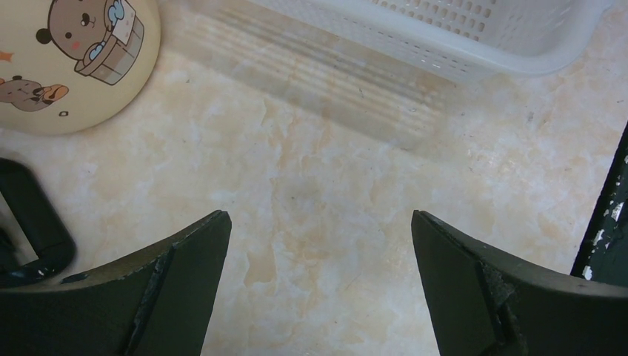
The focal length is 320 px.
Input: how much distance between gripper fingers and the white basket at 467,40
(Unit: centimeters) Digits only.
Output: 15.1
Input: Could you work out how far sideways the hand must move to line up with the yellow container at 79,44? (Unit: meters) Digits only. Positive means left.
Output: 0.179
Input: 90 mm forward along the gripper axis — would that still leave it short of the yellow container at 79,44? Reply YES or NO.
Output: YES
